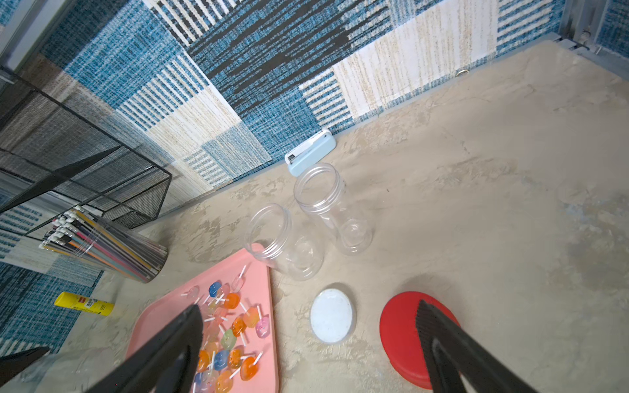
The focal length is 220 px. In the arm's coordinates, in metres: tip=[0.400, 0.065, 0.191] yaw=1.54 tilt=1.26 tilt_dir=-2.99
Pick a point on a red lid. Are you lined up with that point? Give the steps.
Red lid: pixel (405, 336)
Where the gripper would land, going straight down: (394, 368)
Offset right in the image ~ 0.015 m
Offset up in the image ~ 0.020 m
Image right, in the arm's axes = (cos(yaw), sin(yaw)) = (cos(1.54), sin(1.54)) = (0.031, 1.000)
Image up, in the arm's axes = (-sin(yaw), cos(yaw)) = (-1.000, 0.031)
Move = offset right * image right + offset up * image up = 0.015 * (0.031, 1.000) + 0.020 * (-1.000, 0.031) = (-0.020, 0.016) m
Goal = tip + move = (0.400, 0.065) + (-0.020, 0.016) = (0.380, 0.081) m
Distance to move = sqrt((-0.020)**2 + 0.016**2) = 0.026 m
Lined up (within 0.02 m)? 0.026 >= 0.02, so no
